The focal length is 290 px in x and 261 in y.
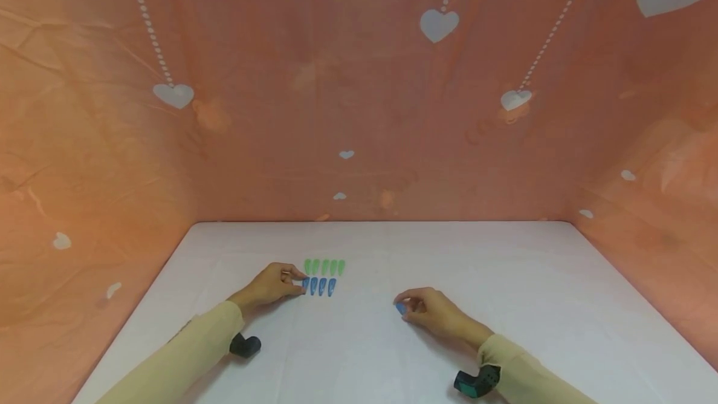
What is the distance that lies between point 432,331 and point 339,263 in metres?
0.247

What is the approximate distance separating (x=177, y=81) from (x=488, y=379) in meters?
0.675

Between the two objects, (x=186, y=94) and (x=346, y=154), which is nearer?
(x=186, y=94)

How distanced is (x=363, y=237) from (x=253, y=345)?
1.123 feet

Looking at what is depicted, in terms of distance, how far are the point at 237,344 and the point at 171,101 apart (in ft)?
1.466

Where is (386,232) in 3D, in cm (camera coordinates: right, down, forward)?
(6.9, 8.5, 71.8)

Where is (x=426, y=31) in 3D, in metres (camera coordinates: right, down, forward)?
(0.100, -0.285, 0.427)

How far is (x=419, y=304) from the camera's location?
0.543 m

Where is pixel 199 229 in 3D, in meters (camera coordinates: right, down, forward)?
(-0.383, 0.074, 0.685)

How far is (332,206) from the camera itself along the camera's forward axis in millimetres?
723

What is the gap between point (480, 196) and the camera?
0.732 m

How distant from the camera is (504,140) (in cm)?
63.6

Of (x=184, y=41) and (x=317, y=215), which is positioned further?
(x=317, y=215)

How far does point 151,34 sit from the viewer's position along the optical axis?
0.401 meters

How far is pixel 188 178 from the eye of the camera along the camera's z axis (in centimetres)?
58.7

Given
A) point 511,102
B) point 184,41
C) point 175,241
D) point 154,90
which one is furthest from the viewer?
point 175,241

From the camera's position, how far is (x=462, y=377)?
414mm

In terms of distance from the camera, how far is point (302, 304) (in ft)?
1.801

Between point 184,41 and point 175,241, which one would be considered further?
point 175,241

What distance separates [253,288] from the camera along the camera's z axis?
49.0 cm

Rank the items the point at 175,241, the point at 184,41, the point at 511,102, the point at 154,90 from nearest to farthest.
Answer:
1. the point at 184,41
2. the point at 154,90
3. the point at 511,102
4. the point at 175,241

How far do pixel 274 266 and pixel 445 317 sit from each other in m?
0.321

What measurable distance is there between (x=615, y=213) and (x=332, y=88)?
2.254 ft
